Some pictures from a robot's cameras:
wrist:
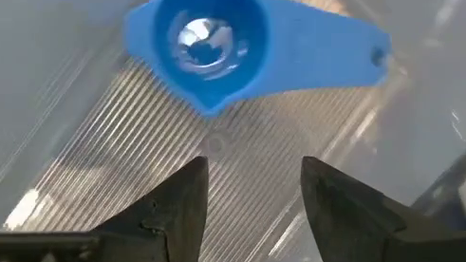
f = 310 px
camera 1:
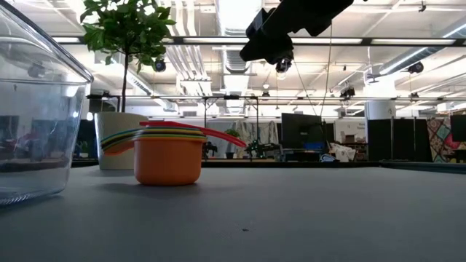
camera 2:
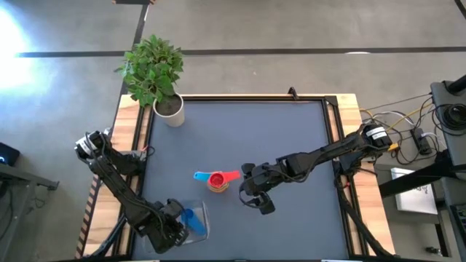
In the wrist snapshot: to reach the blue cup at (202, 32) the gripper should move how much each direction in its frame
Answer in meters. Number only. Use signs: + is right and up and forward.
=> -0.022, 0.043, 0.049
